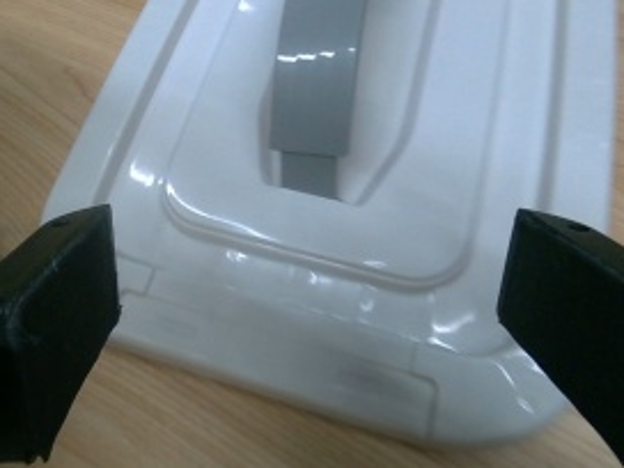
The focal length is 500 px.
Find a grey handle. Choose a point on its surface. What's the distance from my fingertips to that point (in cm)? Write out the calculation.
Where the fingertips would meet: pixel (297, 241), depth ≈ 11.2 cm
Grey handle: pixel (329, 60), depth ≈ 14.1 cm
Ahead = object depth − fingertip depth = 14.1 − 11.2 = 2.9 cm
Right of the fingertips ≈ 1.1 cm
Down from the fingertips ≈ -4.9 cm
Total distance = √(ahead² + right² + down²) = √(2.9² + 1.1² + (-4.9)²) = 5.8 cm
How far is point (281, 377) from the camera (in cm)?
14.1
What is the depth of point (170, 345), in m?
0.144
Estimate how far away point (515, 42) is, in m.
0.177
